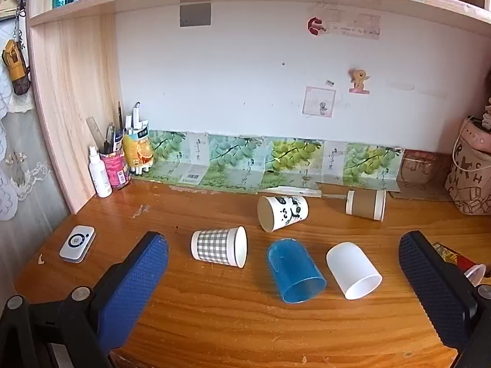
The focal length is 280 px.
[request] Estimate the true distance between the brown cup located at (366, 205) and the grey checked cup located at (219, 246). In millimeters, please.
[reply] 310 mm
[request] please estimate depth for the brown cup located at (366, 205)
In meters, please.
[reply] 0.558 m
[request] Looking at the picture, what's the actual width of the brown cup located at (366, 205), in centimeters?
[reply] 6.2 cm
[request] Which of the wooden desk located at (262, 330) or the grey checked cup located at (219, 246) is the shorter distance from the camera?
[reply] the wooden desk
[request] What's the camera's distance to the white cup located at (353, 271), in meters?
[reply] 0.400 m
